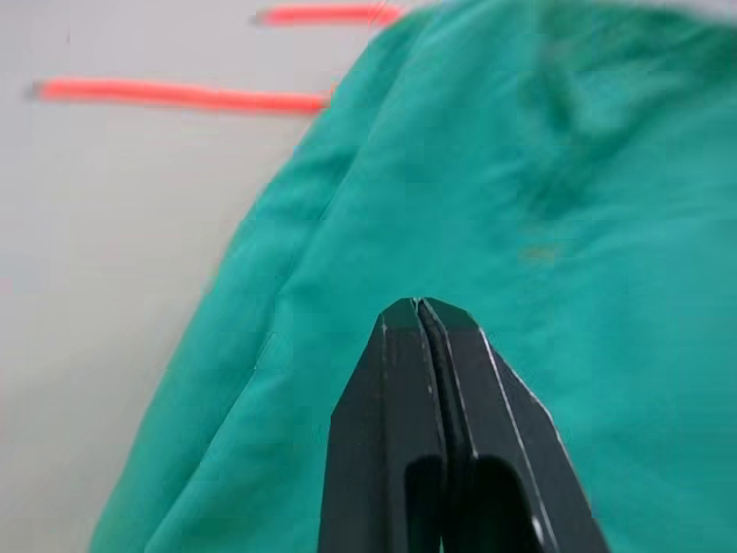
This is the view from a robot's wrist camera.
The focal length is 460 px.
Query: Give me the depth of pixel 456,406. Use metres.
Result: 0.063 m
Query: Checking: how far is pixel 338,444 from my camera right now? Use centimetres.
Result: 6.2 cm
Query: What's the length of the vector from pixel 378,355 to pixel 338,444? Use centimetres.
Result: 1.5 cm
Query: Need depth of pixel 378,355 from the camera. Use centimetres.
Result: 7.1 cm
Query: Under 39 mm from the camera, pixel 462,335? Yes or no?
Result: no
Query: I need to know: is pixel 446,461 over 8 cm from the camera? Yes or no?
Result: no
